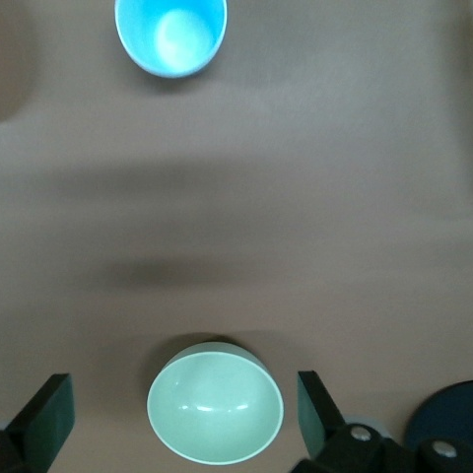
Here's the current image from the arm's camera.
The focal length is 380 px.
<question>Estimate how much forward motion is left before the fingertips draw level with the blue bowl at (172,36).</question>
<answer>approx. 0.196 meters</answer>
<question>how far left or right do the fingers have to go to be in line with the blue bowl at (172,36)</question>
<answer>left by 0.021 meters</answer>
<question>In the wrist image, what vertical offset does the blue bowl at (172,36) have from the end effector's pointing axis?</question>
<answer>up by 0.215 meters</answer>
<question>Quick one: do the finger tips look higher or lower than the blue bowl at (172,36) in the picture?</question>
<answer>lower</answer>
